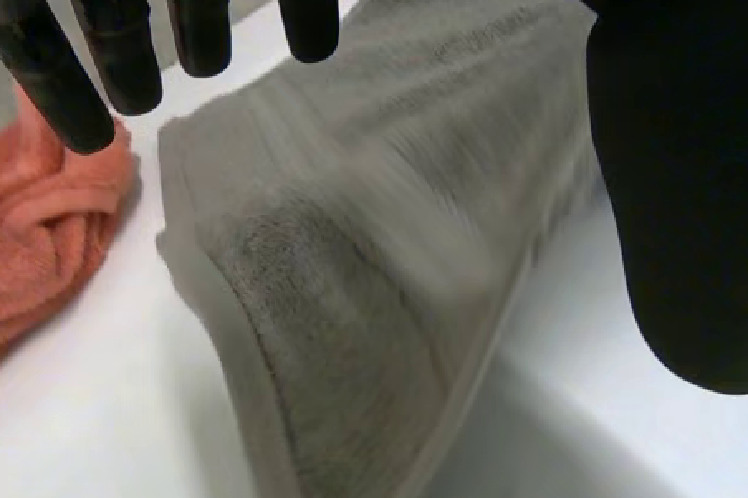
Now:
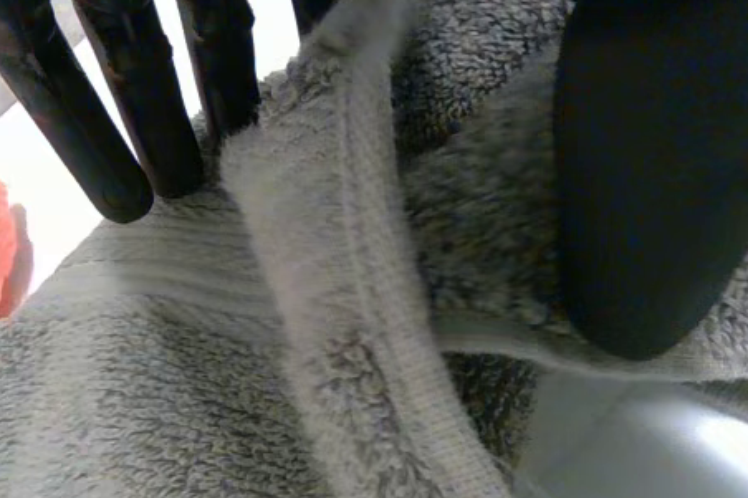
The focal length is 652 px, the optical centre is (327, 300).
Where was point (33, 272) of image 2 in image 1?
[142, 199]
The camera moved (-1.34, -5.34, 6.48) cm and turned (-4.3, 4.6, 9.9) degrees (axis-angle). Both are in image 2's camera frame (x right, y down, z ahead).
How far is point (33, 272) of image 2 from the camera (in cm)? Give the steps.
In image 1: (142, 199)
Lens distortion: small
With the camera's turn undone = (142, 199) rotated by (4.3, -4.6, -9.9) degrees = (62, 184)
Shift in y = 184 - 272 = -88 px
Pixels from centre = 184 - 300 = -116 px
Depth = (focal length * move down - pixels from centre * move ahead) / shift = (652 * (-5.34) - (-116) * 6.48) / (-88) = (-3481.68 - (-751.68)) / (-88) = -2730 / (-88) = 31.0 cm
